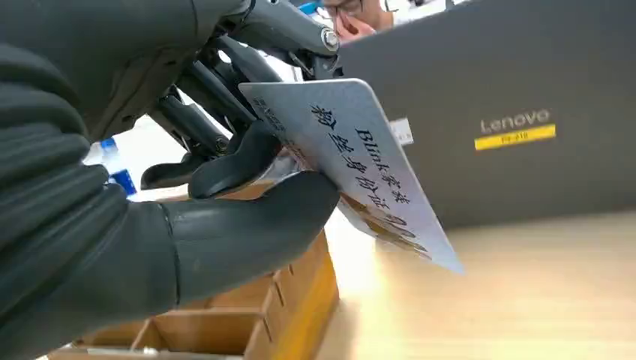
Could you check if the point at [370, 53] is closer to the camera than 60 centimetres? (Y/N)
Y
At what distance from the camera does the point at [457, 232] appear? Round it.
41 centimetres
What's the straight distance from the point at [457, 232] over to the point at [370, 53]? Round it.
25 centimetres
